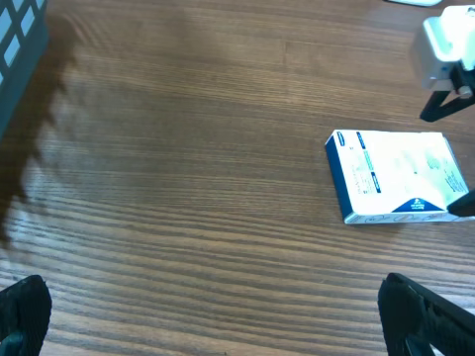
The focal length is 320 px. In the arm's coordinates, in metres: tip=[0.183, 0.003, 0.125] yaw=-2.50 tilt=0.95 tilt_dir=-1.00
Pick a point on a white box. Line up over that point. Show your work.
White box: at (397, 176)
Spot straight below the gripper: (193, 325)
Gap right in the picture ≈ 0.162 m
Gap up in the picture ≈ 0.113 m
Picture right, in the arm's axes = (cos(yaw), sin(yaw)) = (cos(-2.50), sin(-2.50)) = (-0.801, -0.598)
Picture up, in the arm's axes = (-sin(yaw), cos(yaw)) = (0.598, -0.801)
Move = gap right · picture right + gap up · picture up = 0.162 · (-0.801, -0.598) + 0.113 · (0.598, -0.801) = (-0.062, -0.187) m
Target = tip + move = (0.183, 0.003) + (-0.062, -0.187) = (0.121, -0.184) m
Distance to move = √((-0.062)² + (-0.187)²) = 0.197 m
Lined up to begin with (within 0.02 m)? 0.197 ≥ 0.02, so no
